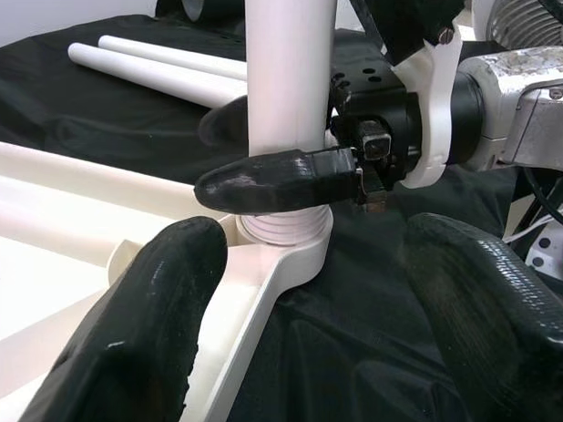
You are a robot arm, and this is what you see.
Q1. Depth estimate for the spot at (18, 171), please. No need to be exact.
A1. Somewhere near 27 centimetres.

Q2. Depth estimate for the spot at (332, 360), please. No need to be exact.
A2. Somewhere near 21 centimetres.

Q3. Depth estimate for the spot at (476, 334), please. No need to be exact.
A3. Somewhere near 7 centimetres.

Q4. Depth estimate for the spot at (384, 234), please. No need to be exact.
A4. Somewhere near 28 centimetres.

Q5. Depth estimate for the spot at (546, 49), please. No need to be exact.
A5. Somewhere near 19 centimetres.

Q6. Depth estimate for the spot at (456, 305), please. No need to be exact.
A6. Somewhere near 8 centimetres.

